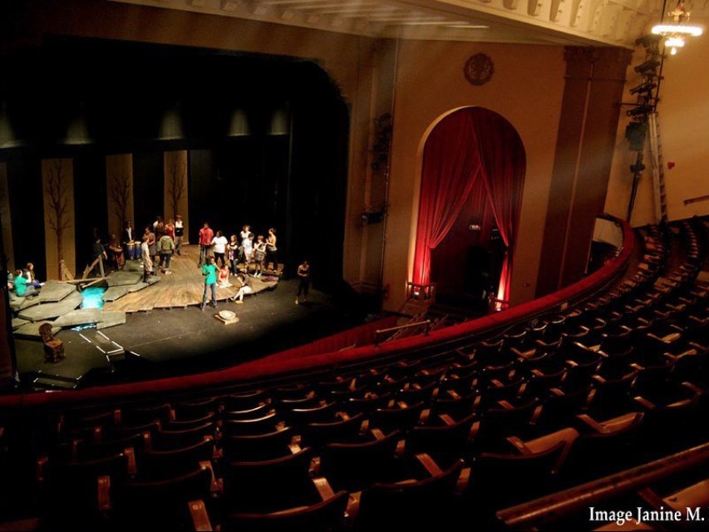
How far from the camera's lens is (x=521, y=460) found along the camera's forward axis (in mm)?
2227

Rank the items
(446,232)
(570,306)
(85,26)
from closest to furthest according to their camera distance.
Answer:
(570,306) < (85,26) < (446,232)

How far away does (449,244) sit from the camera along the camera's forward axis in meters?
12.8

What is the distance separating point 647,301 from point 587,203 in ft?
15.4

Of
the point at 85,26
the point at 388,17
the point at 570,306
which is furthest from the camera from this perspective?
the point at 388,17

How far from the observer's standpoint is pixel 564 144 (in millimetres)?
10299

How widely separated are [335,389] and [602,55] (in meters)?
8.10

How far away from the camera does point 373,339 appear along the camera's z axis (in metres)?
11.0

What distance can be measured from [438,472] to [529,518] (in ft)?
4.51

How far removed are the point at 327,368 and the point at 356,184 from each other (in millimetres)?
8188

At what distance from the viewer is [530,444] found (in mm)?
3112

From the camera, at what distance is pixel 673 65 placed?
32.6ft

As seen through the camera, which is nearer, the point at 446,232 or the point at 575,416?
the point at 575,416

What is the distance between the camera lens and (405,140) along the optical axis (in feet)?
39.9

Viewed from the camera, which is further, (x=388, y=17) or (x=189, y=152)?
(x=189, y=152)

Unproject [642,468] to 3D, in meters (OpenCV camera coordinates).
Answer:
(0.75, 0.52, 1.50)

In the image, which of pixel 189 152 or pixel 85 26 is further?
pixel 189 152

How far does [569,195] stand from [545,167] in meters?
0.69

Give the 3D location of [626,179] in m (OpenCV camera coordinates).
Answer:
(4.98, -1.58, 10.61)

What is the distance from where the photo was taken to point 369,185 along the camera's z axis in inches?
496

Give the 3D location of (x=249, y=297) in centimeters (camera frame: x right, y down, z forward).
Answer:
(-209, 62, 1166)

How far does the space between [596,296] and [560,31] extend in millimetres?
3678

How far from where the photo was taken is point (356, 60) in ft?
39.3
